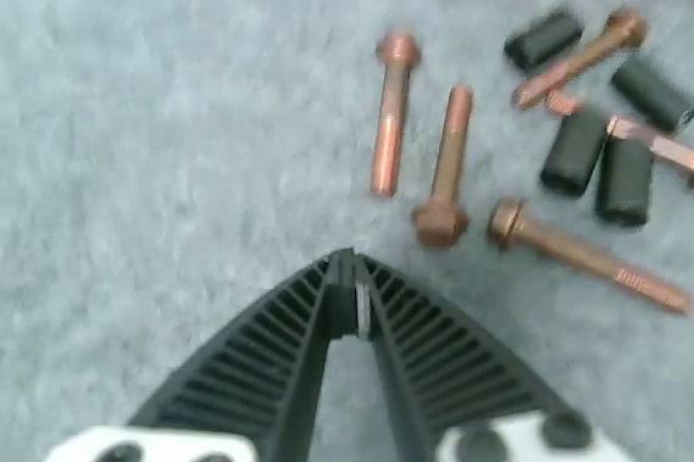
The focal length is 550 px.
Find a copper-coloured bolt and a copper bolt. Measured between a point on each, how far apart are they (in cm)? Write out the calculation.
Copper-coloured bolt: at (625, 28), depth: about 25.0 cm
Copper bolt: at (510, 226), depth: about 19.6 cm
Gap across the image: about 10.5 cm
Depth gap = 25.0 - 19.6 = 5.4 cm
Total distance = sqrt(gap across the image^2 + depth gap^2) = sqrt(10.5^2 + 5.4^2) = 11.8 cm
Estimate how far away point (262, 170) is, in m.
0.219
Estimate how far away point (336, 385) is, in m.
0.180
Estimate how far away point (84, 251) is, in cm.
19.9
